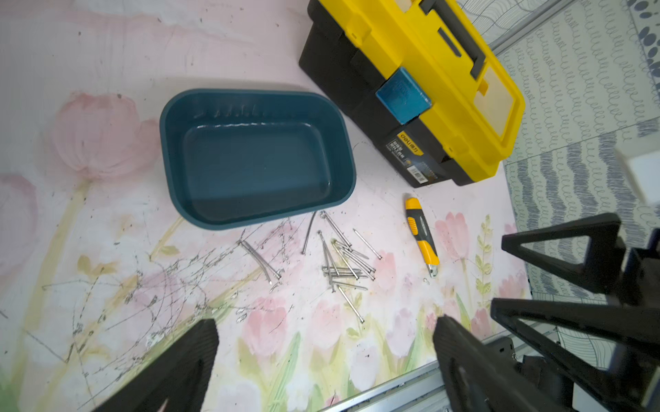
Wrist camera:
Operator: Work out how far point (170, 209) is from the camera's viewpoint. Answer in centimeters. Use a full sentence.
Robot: Point (170, 209) sits 30.4 centimeters from the camera.
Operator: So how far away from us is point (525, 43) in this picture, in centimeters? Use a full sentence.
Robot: Point (525, 43) lies at roughly 66.8 centimeters from the camera.
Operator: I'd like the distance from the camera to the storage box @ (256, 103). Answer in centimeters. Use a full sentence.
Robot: The distance from the camera to the storage box @ (256, 103) is 33.0 centimeters.
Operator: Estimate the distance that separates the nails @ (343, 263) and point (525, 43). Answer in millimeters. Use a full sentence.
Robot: The actual distance between the nails @ (343, 263) and point (525, 43) is close to 807 millimeters.
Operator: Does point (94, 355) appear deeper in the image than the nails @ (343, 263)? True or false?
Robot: False
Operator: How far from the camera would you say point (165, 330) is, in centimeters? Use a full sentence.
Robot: The distance from the camera to point (165, 330) is 28.0 centimeters.
